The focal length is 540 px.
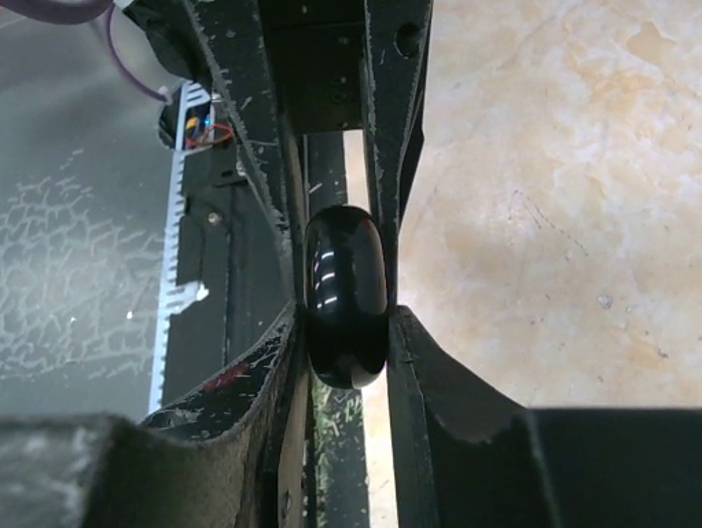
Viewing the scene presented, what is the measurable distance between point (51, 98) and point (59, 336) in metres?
0.304

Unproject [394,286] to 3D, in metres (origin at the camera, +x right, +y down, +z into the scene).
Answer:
(0.014, 0.007, 0.165)

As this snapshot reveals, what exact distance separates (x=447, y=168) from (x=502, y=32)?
5.21 inches

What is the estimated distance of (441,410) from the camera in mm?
78

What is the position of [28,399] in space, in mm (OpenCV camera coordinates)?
(-271, 114, 462)

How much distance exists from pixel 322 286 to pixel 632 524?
4.06 inches

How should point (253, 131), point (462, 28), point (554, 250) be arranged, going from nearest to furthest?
point (253, 131), point (554, 250), point (462, 28)

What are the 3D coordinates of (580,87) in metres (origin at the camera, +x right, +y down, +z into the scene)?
(0.171, -0.131, 0.389)

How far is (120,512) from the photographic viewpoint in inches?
1.46

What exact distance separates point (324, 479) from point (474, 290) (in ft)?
0.533

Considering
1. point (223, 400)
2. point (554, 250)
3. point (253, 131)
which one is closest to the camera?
point (223, 400)

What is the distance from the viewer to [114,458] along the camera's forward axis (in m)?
0.036

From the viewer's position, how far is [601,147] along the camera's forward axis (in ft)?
1.201

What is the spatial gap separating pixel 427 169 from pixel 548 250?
0.366ft

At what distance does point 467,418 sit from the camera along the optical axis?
7.3cm

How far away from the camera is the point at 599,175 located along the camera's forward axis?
0.360 m

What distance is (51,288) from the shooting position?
50.1 centimetres

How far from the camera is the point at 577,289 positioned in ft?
1.111

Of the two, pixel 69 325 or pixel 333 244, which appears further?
pixel 69 325

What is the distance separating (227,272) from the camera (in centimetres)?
43.5

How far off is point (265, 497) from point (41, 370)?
0.472 m

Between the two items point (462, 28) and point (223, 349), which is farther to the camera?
point (462, 28)

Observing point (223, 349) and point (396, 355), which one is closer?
point (396, 355)
